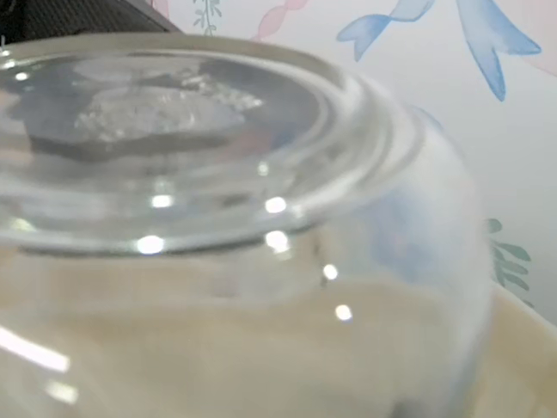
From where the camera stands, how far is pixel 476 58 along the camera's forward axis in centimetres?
49.9

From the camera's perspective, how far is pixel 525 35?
46.8 cm

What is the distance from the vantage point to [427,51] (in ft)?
1.72

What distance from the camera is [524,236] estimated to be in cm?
53.2

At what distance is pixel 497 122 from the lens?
508 millimetres

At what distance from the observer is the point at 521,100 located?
48.8 cm

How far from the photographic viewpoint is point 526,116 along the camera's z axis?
1.612 feet

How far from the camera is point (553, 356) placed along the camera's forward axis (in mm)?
232
